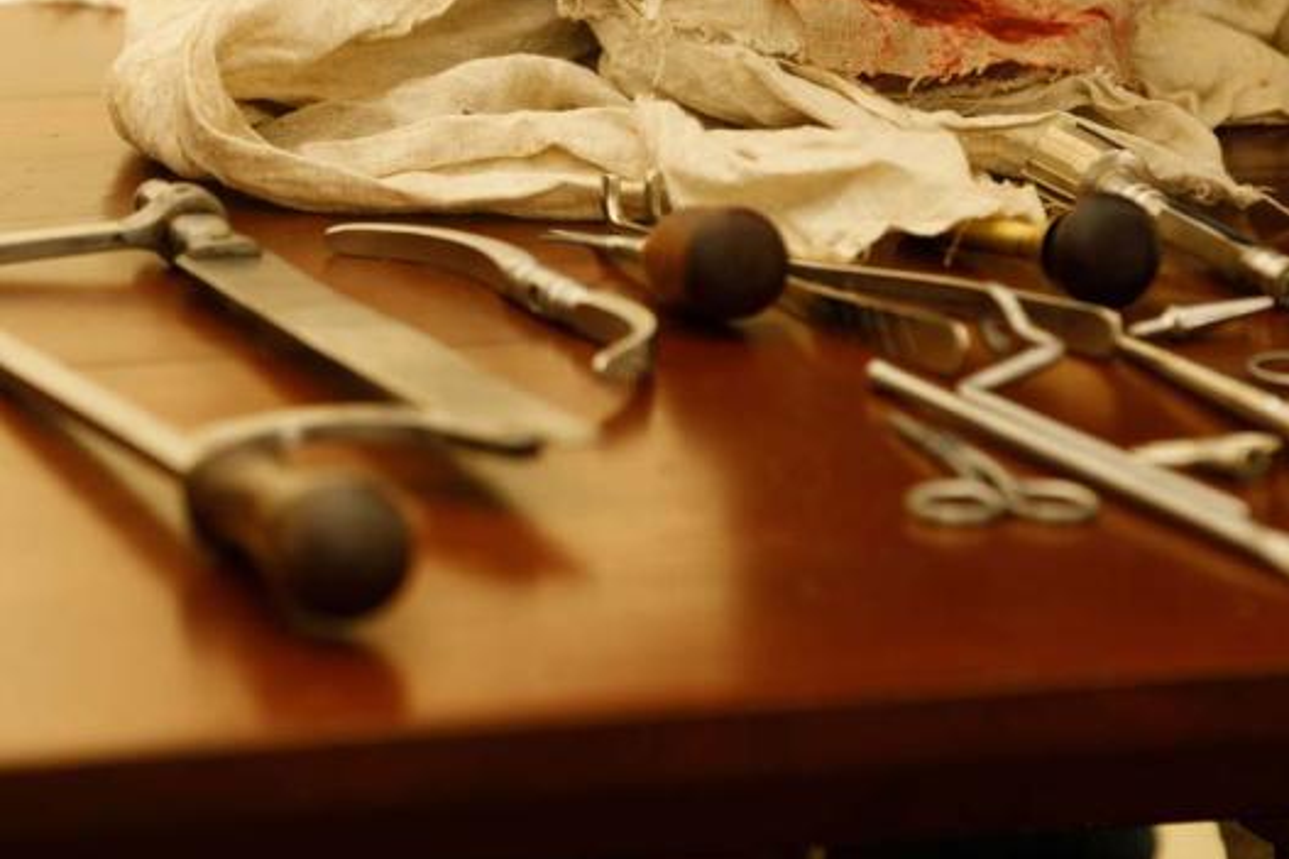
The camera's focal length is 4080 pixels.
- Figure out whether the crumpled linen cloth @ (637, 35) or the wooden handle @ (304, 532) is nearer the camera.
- The wooden handle.
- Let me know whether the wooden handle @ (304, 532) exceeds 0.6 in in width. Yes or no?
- Yes.
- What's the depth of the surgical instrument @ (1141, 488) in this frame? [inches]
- About 36.8 in.
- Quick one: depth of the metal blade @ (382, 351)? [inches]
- About 39.1 in.
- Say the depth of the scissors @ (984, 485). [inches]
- About 36.9 in.
